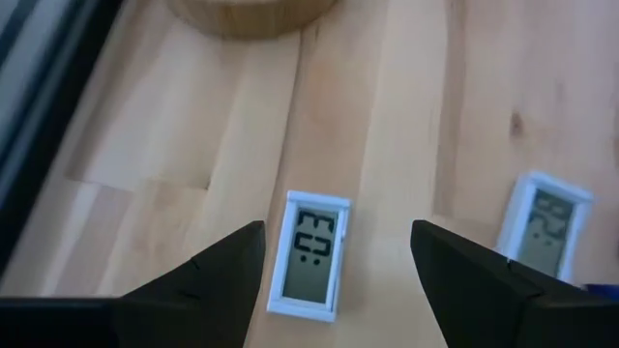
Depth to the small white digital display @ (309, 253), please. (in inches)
Maybe 6.3 inches.

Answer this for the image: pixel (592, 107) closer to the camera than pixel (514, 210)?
No

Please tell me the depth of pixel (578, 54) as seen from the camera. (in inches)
I'd estimate 8.2 inches.

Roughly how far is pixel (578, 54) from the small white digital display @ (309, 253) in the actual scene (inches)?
roughly 8.7 inches

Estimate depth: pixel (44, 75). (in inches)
7.3 inches, roughly.

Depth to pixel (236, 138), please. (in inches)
Looks like 7.5 inches.

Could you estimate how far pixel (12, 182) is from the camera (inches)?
About 6.8 inches from the camera.

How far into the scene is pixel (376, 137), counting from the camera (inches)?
The camera is 7.5 inches from pixel (376, 137).

